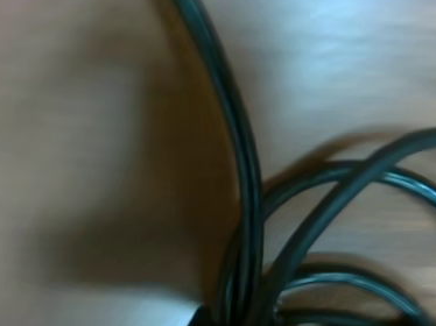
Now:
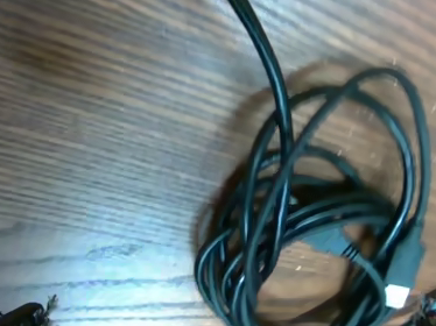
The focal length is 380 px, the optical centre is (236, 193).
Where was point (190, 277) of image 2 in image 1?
out of view
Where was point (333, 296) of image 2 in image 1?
out of view
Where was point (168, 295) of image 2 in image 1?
out of view
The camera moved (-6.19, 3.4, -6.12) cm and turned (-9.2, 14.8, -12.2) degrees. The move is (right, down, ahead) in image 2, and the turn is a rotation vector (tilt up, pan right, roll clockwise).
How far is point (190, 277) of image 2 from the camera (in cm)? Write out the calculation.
Match in image 1: out of view, so can't triangulate
Depth ≈ 18.6 cm
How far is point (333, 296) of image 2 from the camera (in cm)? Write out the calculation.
Match in image 1: out of view, so can't triangulate
Depth ≈ 21.2 cm
